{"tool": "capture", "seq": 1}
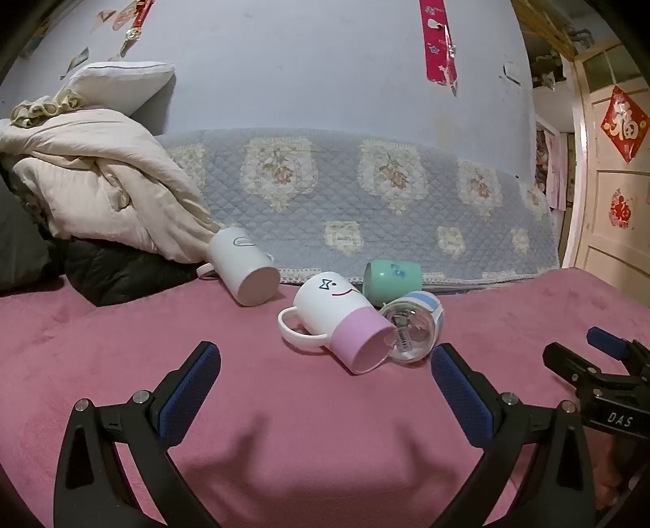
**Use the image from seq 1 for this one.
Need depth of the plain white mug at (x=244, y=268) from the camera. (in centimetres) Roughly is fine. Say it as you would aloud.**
thirty-three centimetres

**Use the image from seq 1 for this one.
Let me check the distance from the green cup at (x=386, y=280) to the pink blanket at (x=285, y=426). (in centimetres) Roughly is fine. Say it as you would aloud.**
twenty-nine centimetres

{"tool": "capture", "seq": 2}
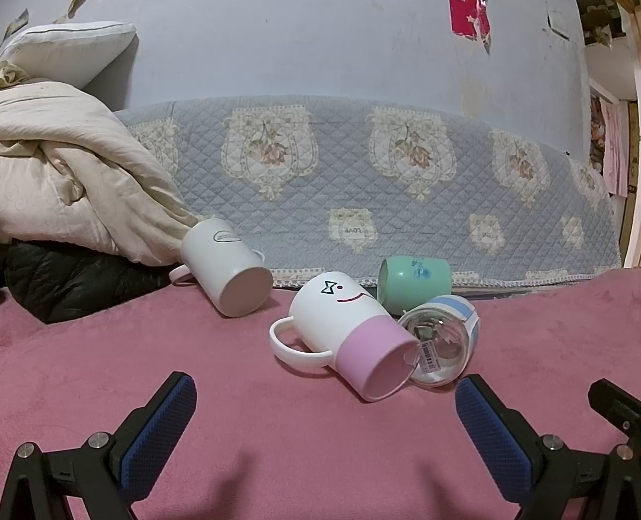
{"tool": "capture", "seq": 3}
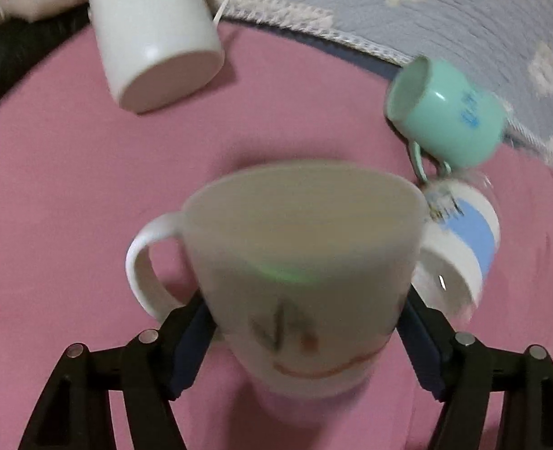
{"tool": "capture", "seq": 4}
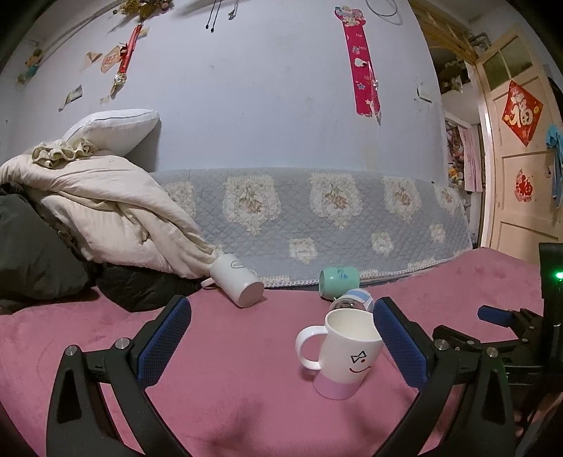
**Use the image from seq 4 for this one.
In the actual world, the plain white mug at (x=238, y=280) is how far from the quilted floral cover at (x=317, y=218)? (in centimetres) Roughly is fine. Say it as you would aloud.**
thirty-eight centimetres

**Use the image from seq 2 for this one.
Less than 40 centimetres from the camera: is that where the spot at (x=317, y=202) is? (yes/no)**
no

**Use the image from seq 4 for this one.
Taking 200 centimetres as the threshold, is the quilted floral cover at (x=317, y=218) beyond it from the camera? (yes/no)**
no

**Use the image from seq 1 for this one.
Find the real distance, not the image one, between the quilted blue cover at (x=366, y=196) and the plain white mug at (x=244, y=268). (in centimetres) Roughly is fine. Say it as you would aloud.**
thirty-eight centimetres

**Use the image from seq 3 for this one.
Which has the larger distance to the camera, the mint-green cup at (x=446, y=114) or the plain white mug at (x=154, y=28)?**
the mint-green cup

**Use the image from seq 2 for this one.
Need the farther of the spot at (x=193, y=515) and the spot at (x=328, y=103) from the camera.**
the spot at (x=328, y=103)

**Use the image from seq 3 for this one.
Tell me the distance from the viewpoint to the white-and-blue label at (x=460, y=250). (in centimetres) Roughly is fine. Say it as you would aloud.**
fourteen centimetres

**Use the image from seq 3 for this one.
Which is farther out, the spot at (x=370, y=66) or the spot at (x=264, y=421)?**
the spot at (x=370, y=66)

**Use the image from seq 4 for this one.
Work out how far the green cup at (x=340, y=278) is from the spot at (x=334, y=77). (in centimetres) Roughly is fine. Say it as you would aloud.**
eighty-three centimetres

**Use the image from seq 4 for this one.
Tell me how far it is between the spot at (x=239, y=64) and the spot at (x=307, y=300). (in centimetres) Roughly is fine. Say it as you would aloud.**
ninety-five centimetres

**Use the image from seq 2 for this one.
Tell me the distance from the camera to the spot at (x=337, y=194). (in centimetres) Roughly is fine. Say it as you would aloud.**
fifty-eight centimetres

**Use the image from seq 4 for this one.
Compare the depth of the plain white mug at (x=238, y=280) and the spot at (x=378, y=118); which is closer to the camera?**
the plain white mug at (x=238, y=280)

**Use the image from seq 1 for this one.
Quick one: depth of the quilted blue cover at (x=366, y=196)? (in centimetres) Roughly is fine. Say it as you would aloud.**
fifty-nine centimetres

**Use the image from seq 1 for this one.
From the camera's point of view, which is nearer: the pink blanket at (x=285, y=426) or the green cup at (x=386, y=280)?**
the pink blanket

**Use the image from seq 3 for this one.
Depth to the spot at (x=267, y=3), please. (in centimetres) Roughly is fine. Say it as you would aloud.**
twenty-three centimetres

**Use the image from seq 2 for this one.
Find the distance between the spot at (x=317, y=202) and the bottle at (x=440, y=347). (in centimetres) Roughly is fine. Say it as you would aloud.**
thirty-nine centimetres

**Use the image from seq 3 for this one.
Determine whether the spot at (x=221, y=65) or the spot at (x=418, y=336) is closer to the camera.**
the spot at (x=418, y=336)

